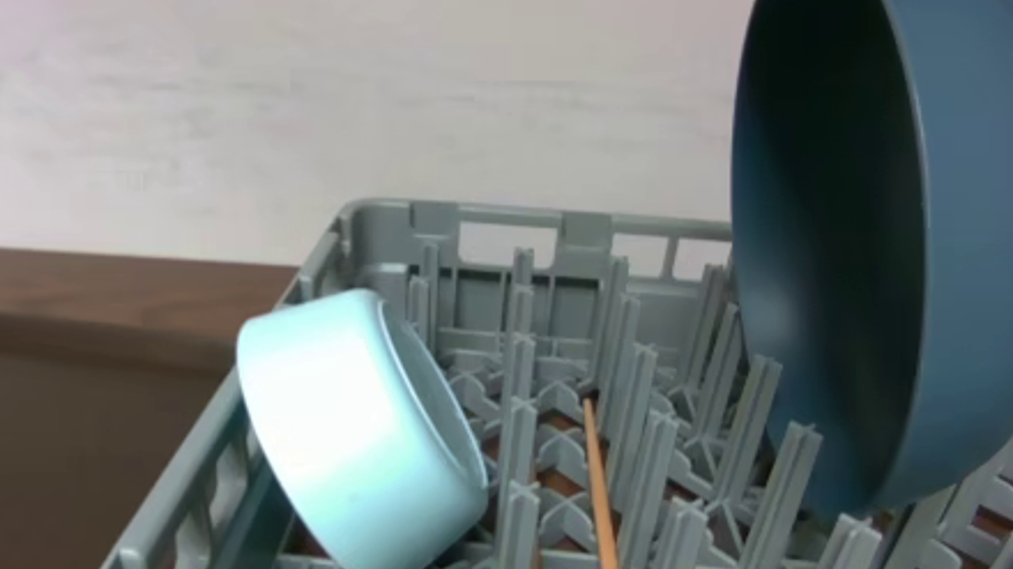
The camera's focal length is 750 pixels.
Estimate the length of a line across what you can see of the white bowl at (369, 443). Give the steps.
Real span ≈ 10.1 cm
Opposite edges: (296, 307), (429, 559)
Span in the image = √((429 - 296)² + (559 - 307)²) = 285 px
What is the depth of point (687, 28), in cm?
51.8
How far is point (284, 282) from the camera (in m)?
0.60
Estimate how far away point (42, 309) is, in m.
0.54
